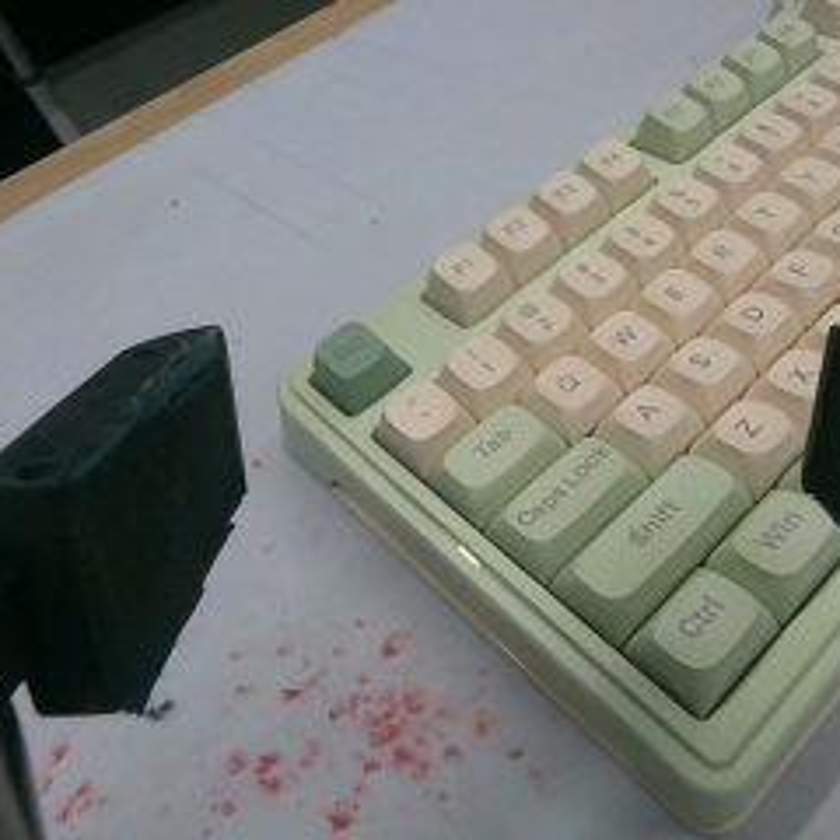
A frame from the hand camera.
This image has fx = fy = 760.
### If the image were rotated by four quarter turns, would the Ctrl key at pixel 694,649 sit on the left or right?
right

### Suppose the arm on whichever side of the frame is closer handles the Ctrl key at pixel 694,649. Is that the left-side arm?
no

